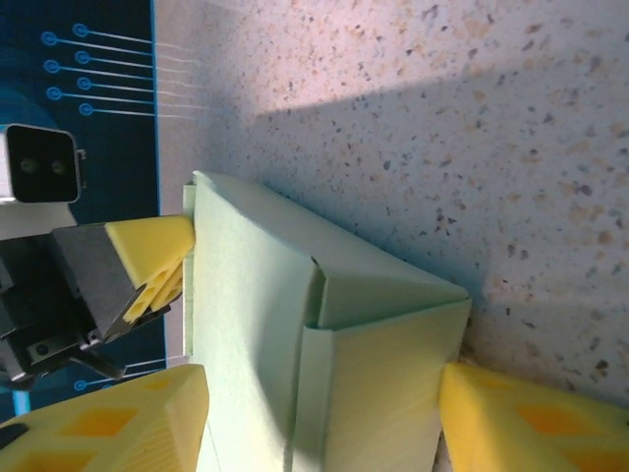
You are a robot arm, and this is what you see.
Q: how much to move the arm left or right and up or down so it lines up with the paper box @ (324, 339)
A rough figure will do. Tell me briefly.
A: Shift 0 cm to the right and 2 cm up.
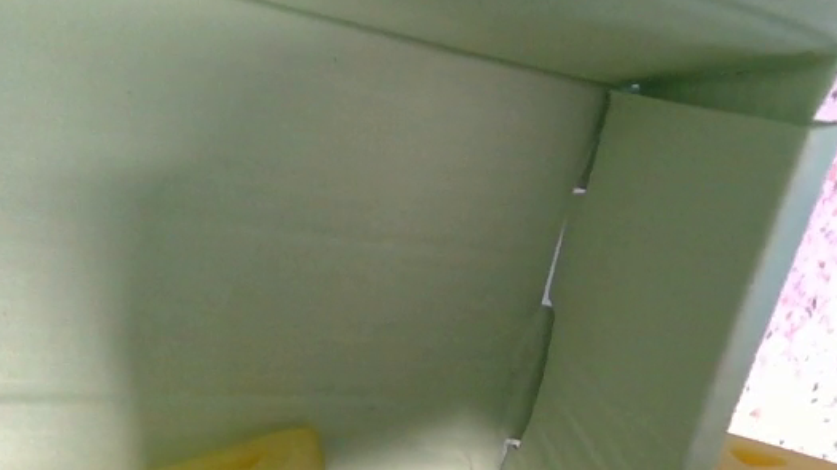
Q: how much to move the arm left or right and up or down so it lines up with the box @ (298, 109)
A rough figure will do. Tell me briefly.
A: Shift 3 cm to the left and 5 cm up.
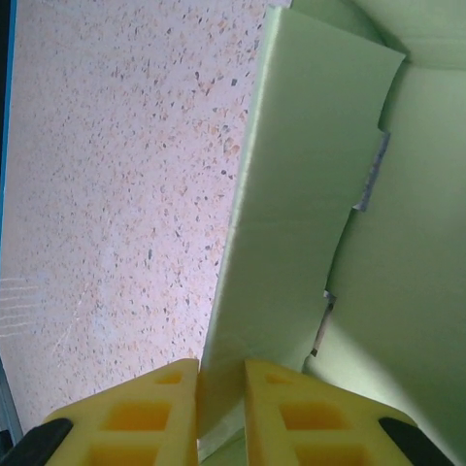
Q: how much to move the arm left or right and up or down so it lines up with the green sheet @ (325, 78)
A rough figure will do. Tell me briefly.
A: Shift 2 cm to the right and 7 cm up.
